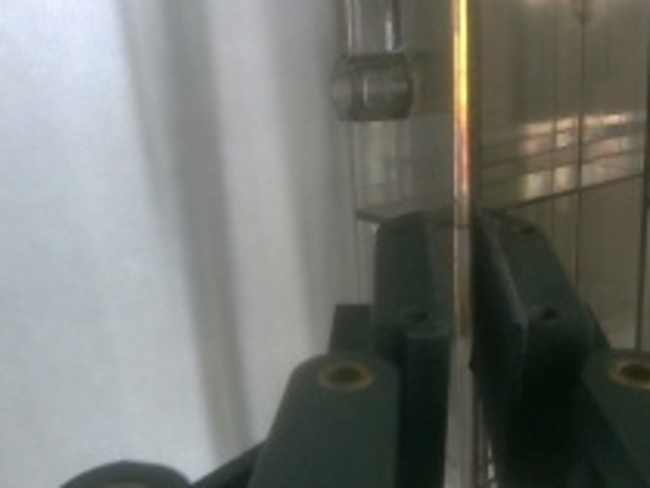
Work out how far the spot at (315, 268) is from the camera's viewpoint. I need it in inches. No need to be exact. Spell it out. seven inches
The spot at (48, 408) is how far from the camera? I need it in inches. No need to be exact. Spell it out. five inches
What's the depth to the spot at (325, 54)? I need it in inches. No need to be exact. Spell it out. six inches
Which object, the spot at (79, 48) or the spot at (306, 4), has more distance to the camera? the spot at (306, 4)
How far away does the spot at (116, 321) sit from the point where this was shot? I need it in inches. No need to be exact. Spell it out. six inches
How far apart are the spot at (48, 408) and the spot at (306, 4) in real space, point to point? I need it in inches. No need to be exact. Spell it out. four inches
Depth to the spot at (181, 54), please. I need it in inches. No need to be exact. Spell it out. five inches
